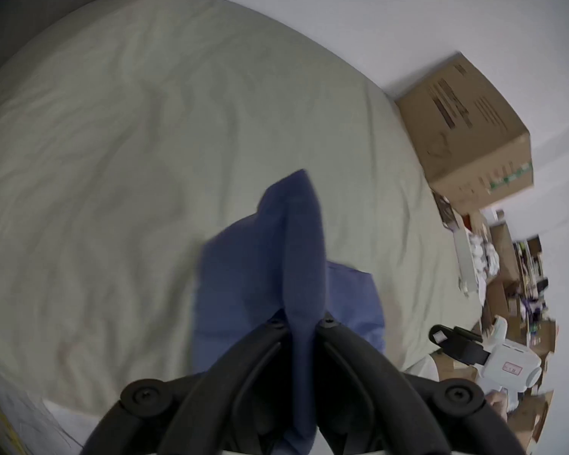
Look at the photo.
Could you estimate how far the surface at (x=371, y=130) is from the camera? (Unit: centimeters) Roughly 60.5 centimeters.
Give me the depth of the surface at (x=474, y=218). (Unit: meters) Roughly 0.927 meters.
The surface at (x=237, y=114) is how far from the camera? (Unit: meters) Roughly 0.350 meters.
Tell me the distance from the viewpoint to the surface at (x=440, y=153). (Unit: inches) Roughly 27.5 inches.
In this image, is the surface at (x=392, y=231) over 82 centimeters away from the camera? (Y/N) N.
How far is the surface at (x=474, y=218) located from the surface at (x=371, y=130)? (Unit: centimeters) Roughly 92.7 centimeters.
